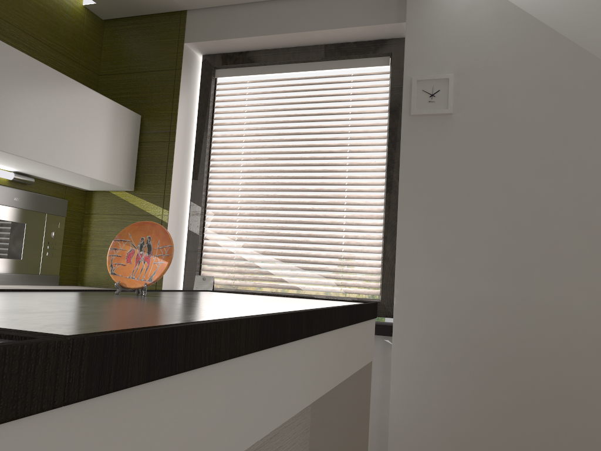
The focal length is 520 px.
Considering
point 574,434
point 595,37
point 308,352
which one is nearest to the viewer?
point 308,352

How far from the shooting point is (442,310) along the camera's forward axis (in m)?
2.23

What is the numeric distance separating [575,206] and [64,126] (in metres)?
2.25

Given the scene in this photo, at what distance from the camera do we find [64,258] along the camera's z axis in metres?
2.87

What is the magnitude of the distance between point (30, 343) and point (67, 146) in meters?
2.26

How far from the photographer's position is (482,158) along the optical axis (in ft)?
7.38

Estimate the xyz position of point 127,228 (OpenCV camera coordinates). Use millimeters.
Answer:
(-455, 7, 1366)

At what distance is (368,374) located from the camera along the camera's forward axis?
5.77ft

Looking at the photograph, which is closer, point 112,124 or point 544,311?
point 544,311

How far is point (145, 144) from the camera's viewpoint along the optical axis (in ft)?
9.61

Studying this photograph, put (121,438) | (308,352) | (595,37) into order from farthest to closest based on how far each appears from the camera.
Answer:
1. (595,37)
2. (308,352)
3. (121,438)

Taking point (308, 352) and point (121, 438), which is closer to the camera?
point (121, 438)

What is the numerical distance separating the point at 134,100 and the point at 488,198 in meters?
2.01

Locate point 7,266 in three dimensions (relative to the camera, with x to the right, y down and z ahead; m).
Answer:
(-1.41, 0.20, 2.50)

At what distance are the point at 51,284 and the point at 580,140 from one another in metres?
2.63

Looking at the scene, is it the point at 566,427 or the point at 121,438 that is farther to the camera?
the point at 566,427

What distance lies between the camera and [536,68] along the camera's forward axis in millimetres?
2226

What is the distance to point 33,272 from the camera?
8.69 ft

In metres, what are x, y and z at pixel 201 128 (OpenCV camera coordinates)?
(-0.58, -0.56, 3.01)

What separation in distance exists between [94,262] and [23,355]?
2.74m

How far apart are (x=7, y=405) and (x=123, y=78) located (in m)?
2.96

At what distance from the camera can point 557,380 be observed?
2.06 metres

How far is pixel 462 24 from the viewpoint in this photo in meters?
2.35
